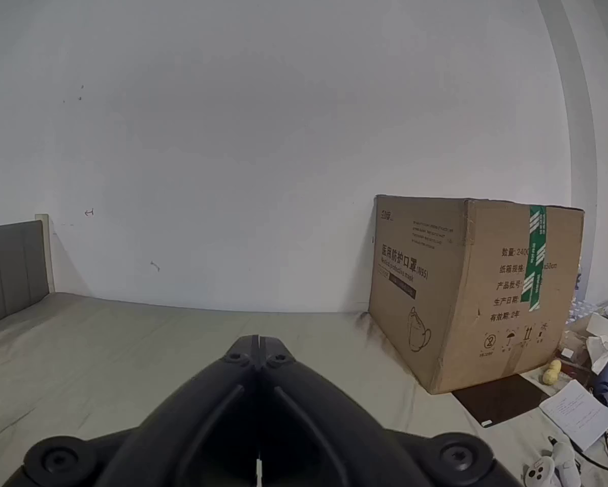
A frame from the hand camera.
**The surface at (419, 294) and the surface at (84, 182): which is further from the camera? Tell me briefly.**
That would be the surface at (84, 182).

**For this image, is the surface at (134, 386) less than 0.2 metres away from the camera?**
no

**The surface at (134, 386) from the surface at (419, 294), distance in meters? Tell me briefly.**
Looks like 0.81 metres.

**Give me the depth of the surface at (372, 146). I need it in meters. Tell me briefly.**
Approximately 1.15 metres.

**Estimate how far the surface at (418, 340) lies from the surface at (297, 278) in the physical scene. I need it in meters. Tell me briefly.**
0.57 metres

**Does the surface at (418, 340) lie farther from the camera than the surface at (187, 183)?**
no

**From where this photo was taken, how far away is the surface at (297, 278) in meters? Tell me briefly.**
1.21 metres from the camera.

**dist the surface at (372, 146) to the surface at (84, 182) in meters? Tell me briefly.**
Close to 1.28 metres.

